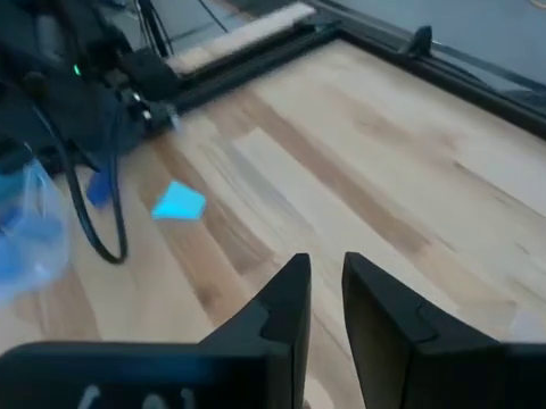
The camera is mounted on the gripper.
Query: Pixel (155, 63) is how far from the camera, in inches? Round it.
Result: 15 inches
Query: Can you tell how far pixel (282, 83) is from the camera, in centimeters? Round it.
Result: 56 centimeters
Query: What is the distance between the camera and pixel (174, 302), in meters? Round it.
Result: 0.35 meters
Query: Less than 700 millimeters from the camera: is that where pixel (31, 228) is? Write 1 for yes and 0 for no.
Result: 1
